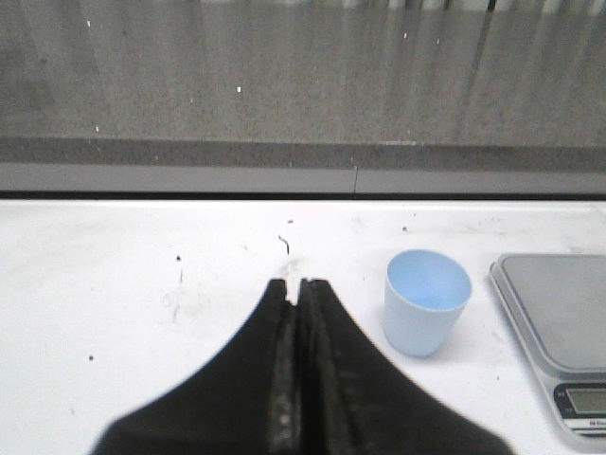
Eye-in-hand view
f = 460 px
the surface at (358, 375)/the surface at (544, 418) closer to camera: The surface at (358, 375).
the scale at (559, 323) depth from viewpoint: 436 millimeters.
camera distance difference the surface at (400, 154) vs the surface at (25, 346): 155 millimeters.
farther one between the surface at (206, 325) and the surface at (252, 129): The surface at (252, 129).
